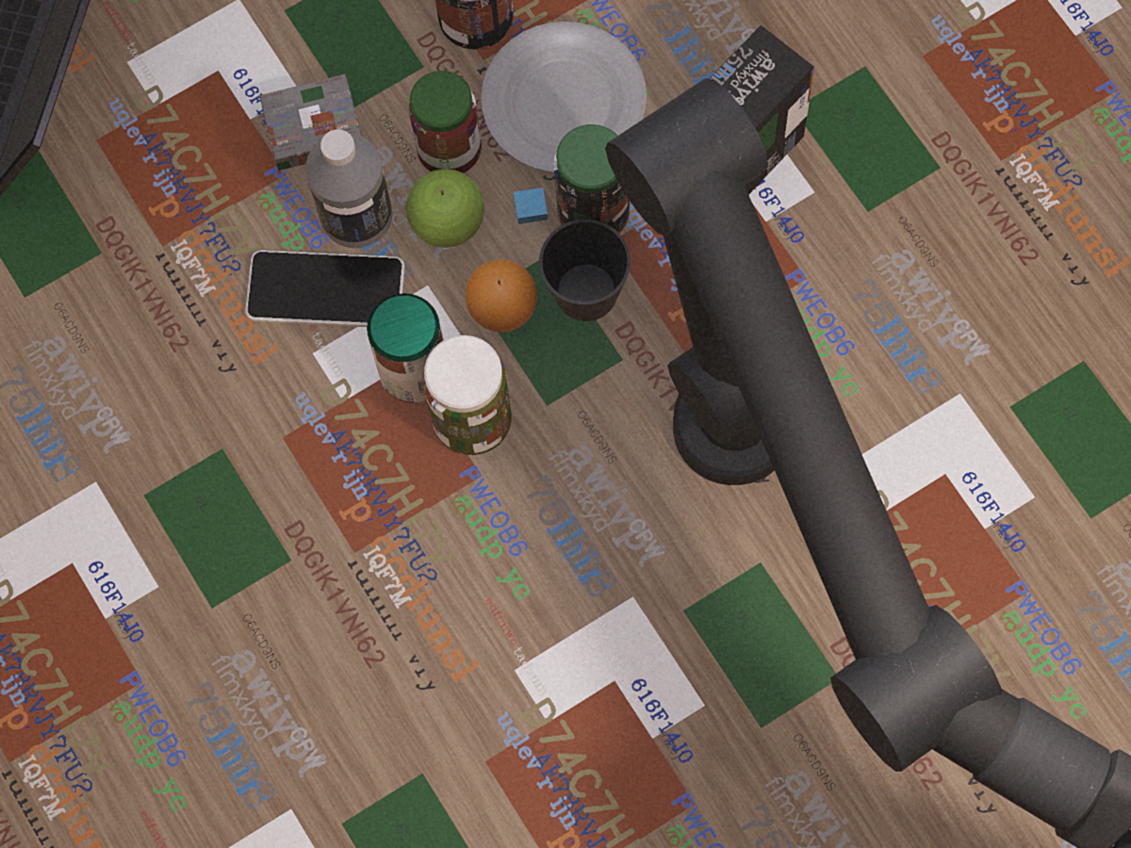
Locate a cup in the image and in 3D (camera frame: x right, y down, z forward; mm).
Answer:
(584,268), at (18, -148, 2415)

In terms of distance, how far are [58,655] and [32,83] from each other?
1.807ft

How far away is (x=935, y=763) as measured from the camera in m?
2.262

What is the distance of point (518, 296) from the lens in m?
2.351

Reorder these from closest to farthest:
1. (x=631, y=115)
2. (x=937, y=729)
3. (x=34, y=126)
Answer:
(x=937, y=729) < (x=34, y=126) < (x=631, y=115)

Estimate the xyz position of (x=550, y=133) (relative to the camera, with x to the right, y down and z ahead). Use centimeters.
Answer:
(-1.4, -28.1, 245.9)

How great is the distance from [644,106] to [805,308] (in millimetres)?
252

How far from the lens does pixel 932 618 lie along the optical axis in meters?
1.859

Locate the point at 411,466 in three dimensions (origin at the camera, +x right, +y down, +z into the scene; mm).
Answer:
(-143, 40, 2362)

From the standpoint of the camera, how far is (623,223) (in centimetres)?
241.2

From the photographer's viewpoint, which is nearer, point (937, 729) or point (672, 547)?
point (937, 729)

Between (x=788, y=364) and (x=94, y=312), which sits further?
(x=94, y=312)

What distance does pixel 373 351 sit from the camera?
7.506 ft

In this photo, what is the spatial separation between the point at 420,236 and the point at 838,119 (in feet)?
1.385

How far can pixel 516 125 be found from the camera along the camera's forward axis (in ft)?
8.065

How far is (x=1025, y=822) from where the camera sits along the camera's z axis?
2.244 meters

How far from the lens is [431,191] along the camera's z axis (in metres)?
2.375

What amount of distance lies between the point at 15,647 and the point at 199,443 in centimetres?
25.1

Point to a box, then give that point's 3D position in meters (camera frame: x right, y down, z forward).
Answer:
(306,118), at (-0.249, -0.294, 2.447)
